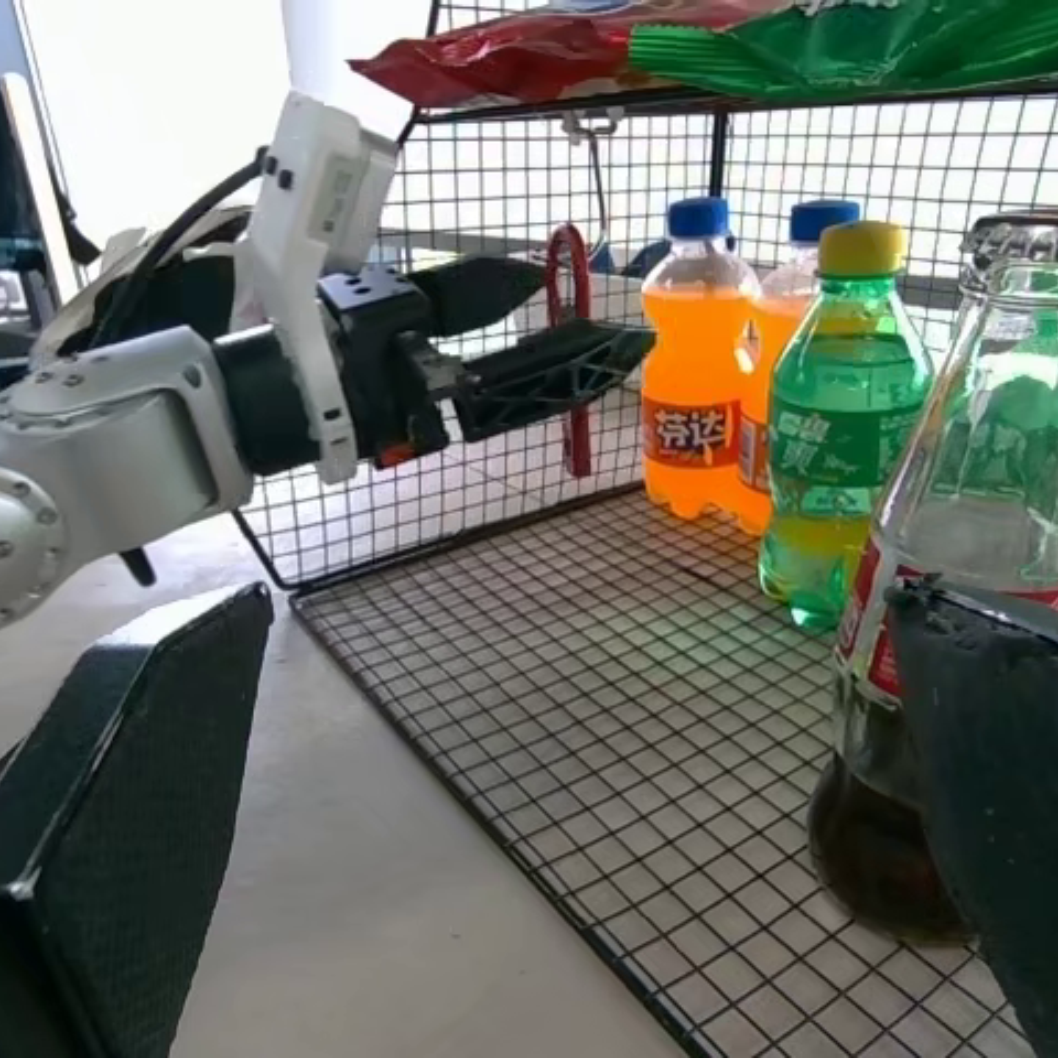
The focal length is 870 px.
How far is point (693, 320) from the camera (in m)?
0.426
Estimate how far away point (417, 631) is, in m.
0.384
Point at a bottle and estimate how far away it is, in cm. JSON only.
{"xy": [849, 386], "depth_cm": 32.0}
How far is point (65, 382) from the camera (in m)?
0.256
